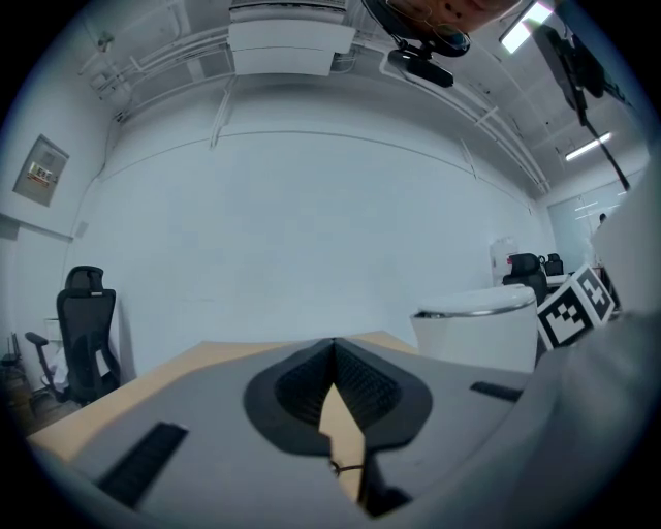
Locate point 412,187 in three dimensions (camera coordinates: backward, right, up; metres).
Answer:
(-0.965, 0.572, 0.546)

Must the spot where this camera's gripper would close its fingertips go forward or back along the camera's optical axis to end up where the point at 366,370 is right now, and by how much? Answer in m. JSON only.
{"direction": "back", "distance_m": 0.036}

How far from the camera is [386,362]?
0.240ft

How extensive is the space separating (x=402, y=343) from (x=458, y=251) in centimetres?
86.9

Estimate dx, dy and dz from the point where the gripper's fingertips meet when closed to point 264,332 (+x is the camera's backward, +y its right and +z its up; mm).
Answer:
(-585, -335, -279)

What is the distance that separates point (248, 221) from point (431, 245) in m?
1.119

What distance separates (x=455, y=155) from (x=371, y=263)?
1.610 m

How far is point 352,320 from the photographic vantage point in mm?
783

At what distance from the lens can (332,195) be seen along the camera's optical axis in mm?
839

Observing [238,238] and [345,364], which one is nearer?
[345,364]

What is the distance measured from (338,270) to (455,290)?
89.0 cm

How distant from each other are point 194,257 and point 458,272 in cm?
168.0

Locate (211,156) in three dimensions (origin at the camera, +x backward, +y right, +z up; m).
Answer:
(-0.727, -0.769, 0.691)

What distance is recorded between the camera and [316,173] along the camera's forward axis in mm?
839

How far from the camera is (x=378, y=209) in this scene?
886 mm

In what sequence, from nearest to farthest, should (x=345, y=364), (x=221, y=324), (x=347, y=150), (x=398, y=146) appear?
(x=345, y=364) < (x=221, y=324) < (x=347, y=150) < (x=398, y=146)

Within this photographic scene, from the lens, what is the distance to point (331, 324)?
760mm

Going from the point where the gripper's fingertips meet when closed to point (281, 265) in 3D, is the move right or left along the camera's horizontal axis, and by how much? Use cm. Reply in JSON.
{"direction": "left", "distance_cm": 25.6}

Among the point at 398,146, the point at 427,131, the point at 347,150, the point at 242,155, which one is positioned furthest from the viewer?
the point at 427,131

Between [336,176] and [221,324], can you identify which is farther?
[336,176]

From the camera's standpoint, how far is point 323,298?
2.521ft

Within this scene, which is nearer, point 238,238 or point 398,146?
point 238,238

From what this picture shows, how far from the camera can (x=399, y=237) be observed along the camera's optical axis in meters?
0.891

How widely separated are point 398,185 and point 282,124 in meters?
0.912

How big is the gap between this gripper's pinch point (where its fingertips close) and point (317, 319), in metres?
0.683

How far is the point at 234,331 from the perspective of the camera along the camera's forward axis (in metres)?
0.667

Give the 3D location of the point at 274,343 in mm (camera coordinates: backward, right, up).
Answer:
(-678, -276, -381)
